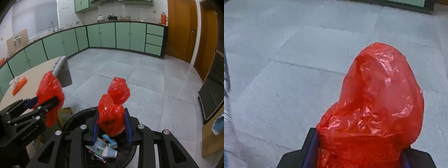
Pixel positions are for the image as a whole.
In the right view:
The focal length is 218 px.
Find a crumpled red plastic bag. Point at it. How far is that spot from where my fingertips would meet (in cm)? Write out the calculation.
Where the fingertips would meet: at (357, 139), depth ≈ 13.1 cm
Crumpled red plastic bag: at (372, 118), depth ≈ 9.7 cm
Ahead = object depth - fingertip depth = 9.7 - 13.1 = -3.4 cm
Right of the fingertips ≈ 0.7 cm
Down from the fingertips ≈ -1.8 cm
Total distance = sqrt(ahead^2 + right^2 + down^2) = sqrt((-3.4)^2 + 0.7^2 + (-1.8)^2) = 3.9 cm
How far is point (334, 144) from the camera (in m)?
0.100
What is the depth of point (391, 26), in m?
1.596
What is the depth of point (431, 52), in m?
1.356
